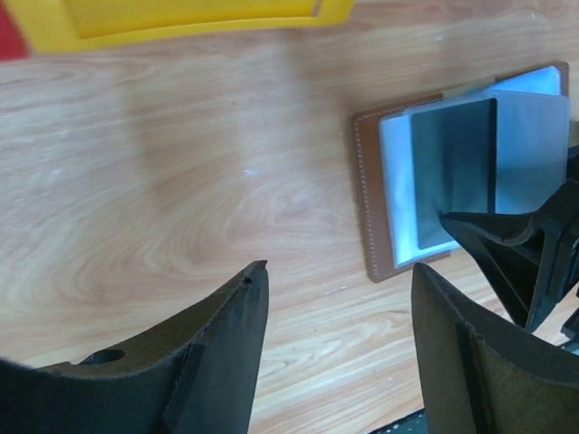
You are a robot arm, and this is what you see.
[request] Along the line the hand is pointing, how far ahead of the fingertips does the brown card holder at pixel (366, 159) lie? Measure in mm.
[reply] 100 millimeters or so.
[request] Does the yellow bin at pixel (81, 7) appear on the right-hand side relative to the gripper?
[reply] no
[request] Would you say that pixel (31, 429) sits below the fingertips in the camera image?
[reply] Yes.
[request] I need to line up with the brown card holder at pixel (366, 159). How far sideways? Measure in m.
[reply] 0.014 meters to the right, roughly.
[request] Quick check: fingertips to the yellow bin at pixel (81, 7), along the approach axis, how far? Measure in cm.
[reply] 6.1 centimeters along the approach axis.
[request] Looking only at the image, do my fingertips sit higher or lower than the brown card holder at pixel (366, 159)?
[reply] The fingertips are lower in the image.
